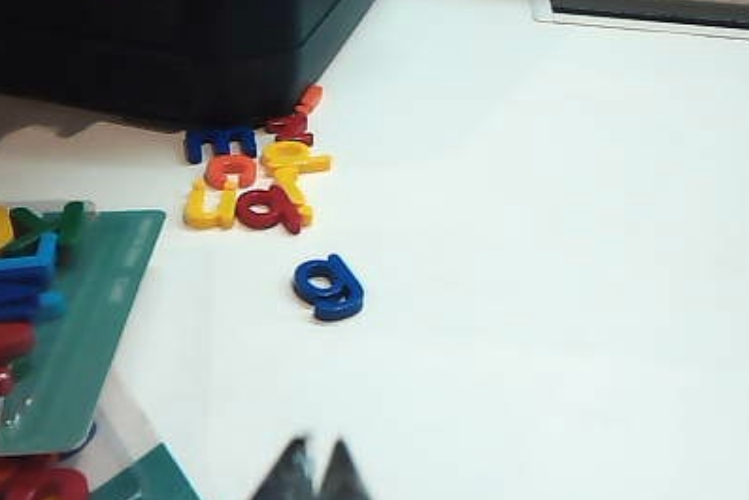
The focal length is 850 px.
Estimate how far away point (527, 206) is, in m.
0.403
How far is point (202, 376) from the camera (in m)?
0.300
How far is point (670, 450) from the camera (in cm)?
28.6
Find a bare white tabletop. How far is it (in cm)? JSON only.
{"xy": [629, 302], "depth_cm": 34.8}
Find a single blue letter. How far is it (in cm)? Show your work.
Location: (329, 285)
Opposite edges: (307, 304), (352, 272)
Apparent span = sqrt((352 - 307)^2 + (304 - 272)^2) = 55 px
True span: about 2.3 cm
Depth = focal length * true span / apparent span = 850 * 2.3 / 55 = 35.5 cm
